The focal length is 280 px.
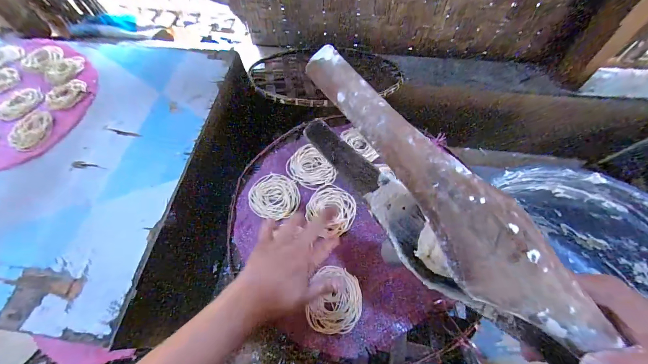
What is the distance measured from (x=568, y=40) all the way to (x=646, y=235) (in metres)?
0.397

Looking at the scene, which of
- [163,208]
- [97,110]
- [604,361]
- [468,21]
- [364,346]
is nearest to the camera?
[604,361]

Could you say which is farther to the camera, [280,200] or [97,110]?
[97,110]

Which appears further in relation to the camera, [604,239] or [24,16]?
[24,16]

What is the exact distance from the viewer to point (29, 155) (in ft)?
1.523

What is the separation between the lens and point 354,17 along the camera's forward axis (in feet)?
2.207

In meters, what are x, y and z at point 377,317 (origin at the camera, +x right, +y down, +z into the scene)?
(0.067, 0.168, 0.345)

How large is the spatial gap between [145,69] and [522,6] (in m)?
0.778

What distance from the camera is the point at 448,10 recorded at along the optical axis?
0.610 m

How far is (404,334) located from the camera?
0.334m

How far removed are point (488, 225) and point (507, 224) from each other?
15mm

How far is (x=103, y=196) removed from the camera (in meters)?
0.410

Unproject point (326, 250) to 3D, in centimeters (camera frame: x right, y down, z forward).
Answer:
(0.3, 8.7, 35.2)

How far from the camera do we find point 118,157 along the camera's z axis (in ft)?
1.470

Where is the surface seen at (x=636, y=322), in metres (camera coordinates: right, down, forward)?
(0.203, 0.091, 0.181)

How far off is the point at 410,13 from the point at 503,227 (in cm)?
63.9

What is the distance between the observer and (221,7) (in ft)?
2.757

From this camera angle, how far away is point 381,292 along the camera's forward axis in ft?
1.181

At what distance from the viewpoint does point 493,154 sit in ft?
2.310

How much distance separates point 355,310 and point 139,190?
1.163 ft

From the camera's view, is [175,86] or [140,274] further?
[175,86]

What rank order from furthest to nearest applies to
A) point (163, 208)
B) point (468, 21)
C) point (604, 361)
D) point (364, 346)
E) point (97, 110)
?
point (468, 21) → point (97, 110) → point (163, 208) → point (364, 346) → point (604, 361)

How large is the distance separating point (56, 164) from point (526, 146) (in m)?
0.970
